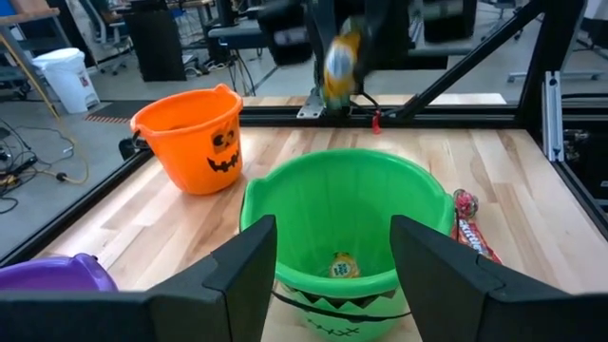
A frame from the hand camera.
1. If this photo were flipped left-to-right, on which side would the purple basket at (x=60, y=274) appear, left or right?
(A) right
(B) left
A
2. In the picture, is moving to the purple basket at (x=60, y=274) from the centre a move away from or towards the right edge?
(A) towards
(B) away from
B
